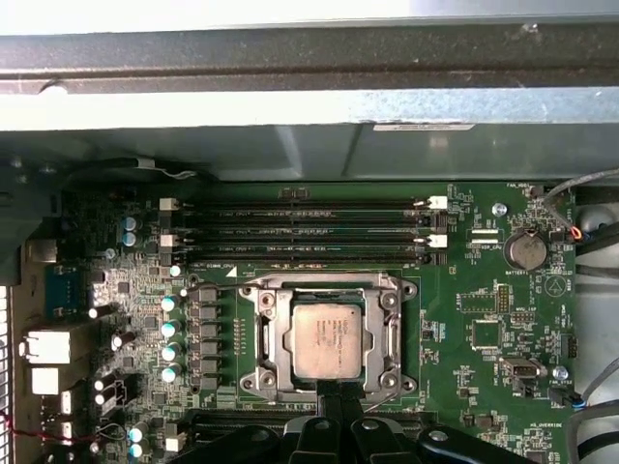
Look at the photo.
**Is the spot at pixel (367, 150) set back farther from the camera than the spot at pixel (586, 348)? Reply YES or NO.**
NO.

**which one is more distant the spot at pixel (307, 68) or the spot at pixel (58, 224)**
The spot at pixel (58, 224).

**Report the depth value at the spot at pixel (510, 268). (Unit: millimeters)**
220 millimetres.

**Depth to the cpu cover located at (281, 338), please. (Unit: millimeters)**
217 millimetres.

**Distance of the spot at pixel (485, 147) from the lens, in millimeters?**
145 millimetres.

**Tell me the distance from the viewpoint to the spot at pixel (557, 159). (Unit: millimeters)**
167 millimetres.

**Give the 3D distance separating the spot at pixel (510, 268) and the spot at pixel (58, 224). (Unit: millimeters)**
263 millimetres.

